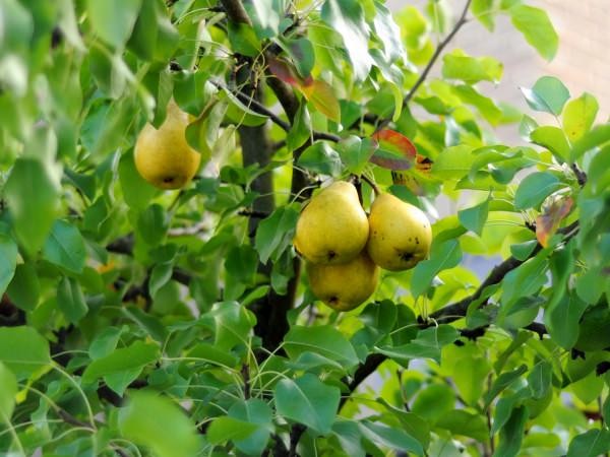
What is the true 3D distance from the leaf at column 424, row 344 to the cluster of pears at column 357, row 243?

approximately 0.12 m

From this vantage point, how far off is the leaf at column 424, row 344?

approximately 1.48 m

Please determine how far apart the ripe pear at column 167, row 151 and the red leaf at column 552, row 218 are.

approximately 0.41 m

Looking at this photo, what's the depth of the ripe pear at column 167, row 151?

approximately 1.62 m

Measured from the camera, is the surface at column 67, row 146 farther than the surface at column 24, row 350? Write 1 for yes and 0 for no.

0

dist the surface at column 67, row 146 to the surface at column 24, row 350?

approximately 0.33 m

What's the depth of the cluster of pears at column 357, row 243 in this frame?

approximately 1.54 m

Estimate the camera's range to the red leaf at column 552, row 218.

approximately 1.41 m

